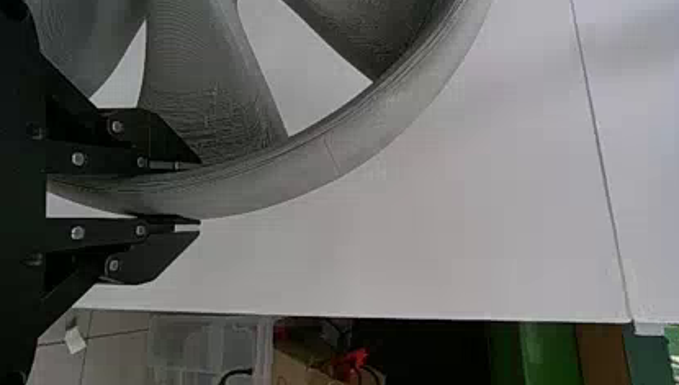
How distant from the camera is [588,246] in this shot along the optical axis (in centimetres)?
31.1

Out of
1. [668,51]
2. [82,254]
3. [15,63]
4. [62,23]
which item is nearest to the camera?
[15,63]

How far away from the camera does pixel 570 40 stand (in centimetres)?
35.9

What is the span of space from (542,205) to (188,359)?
2.475 ft

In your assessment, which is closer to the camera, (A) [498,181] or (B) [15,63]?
(B) [15,63]

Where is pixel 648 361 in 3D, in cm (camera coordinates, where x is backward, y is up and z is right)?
(-28.5, -13.9, 25.5)

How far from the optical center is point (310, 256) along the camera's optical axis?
0.39 meters

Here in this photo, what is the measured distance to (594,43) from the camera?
351 mm

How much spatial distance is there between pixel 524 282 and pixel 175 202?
311mm

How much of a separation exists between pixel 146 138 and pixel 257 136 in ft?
0.14

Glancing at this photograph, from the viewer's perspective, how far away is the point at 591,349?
14.26 inches

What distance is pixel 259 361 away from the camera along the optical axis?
2.249ft

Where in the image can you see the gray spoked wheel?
(346, 153)

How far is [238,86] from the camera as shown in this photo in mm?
149

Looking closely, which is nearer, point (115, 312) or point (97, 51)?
point (97, 51)

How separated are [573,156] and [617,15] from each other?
15.5 cm

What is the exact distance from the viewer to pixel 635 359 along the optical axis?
0.29 metres

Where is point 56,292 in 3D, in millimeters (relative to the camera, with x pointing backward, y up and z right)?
(-92, -26, -74)
